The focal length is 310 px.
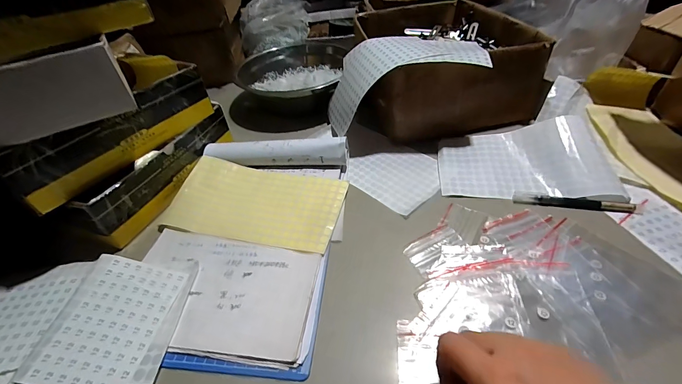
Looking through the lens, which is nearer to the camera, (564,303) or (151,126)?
(564,303)

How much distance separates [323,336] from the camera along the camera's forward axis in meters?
0.296

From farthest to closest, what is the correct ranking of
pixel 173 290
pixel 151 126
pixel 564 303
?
pixel 151 126 → pixel 173 290 → pixel 564 303

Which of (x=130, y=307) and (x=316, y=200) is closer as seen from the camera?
(x=130, y=307)

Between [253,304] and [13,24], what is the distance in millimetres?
338

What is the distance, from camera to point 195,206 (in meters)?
0.420

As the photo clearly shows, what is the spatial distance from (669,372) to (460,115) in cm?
37.5

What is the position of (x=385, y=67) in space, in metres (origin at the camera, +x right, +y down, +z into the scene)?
(0.063, -0.175, 0.440)

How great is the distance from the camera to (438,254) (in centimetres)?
34.8

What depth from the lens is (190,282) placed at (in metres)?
0.342

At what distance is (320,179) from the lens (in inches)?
17.48

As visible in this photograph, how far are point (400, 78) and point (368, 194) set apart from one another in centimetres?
16.7

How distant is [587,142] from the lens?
0.413 meters

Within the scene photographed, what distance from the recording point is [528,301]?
11.90 inches

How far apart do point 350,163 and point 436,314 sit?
10.04 inches

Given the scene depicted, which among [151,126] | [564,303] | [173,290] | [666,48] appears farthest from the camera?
[666,48]

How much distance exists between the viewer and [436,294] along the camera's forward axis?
1.033ft

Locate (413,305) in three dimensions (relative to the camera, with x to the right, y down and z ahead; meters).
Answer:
(0.072, 0.112, 0.310)

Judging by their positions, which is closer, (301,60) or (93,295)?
(93,295)

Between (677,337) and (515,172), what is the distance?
22.6cm

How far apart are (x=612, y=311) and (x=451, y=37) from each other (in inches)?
21.33

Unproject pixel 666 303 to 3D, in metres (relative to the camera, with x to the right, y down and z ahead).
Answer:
(0.301, 0.103, 0.290)

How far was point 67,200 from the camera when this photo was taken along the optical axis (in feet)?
1.152
